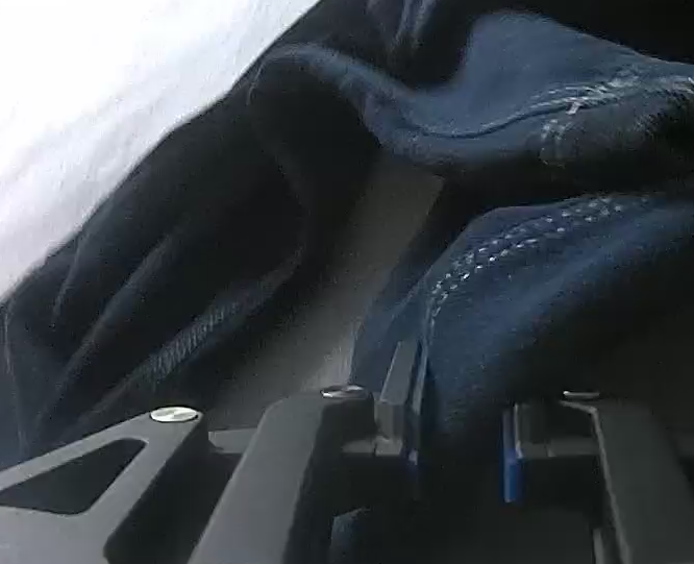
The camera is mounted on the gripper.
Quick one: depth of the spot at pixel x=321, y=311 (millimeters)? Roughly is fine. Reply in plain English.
That's 280 mm.

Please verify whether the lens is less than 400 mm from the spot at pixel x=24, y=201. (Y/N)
N

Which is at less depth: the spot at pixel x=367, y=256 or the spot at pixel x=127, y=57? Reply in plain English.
The spot at pixel x=367, y=256 is in front.

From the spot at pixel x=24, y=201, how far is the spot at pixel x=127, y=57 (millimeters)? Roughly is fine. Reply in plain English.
~164 mm

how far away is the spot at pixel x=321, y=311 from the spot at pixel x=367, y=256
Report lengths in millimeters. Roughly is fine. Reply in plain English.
Approximately 27 mm.

